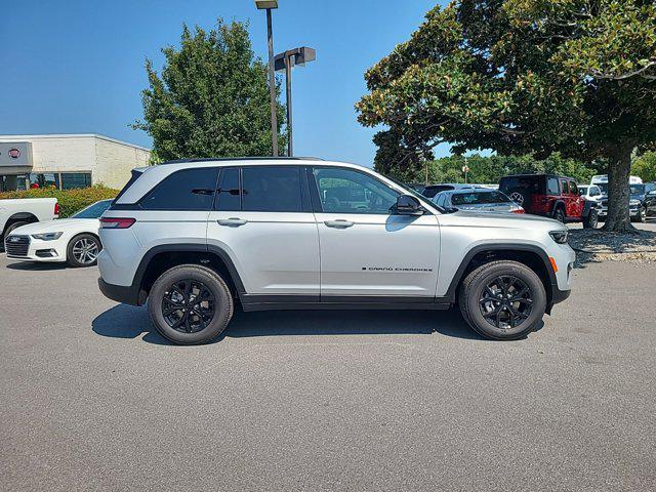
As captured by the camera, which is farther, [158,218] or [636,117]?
[636,117]

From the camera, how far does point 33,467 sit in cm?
269

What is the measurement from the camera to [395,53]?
462 inches

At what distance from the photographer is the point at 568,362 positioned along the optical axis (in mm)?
4199

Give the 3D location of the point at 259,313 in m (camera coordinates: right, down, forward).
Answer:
(-0.87, 0.86, 5.98)

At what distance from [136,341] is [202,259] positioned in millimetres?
1113

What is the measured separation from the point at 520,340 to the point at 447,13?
28.9 feet

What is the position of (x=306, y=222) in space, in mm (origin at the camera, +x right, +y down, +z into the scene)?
(-209, -230, 4652)

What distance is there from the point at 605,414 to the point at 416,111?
7.76m

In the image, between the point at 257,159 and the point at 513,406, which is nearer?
the point at 513,406

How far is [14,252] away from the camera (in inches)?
371

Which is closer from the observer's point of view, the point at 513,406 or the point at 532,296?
the point at 513,406

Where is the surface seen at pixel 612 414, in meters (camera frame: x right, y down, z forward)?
(1.96, 1.16, 3.23)

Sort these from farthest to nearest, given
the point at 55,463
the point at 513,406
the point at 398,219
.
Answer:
1. the point at 398,219
2. the point at 513,406
3. the point at 55,463

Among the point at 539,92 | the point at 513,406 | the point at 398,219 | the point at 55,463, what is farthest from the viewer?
the point at 539,92

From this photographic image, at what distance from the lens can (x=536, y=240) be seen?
15.6 ft

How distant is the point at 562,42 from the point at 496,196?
368 centimetres

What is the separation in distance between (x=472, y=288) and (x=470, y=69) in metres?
7.67

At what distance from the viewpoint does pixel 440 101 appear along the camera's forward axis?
971 cm

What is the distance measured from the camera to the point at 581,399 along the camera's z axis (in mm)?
3469

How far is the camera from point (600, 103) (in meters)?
10.7

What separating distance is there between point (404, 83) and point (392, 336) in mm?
6499

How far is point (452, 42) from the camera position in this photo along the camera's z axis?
10.9m
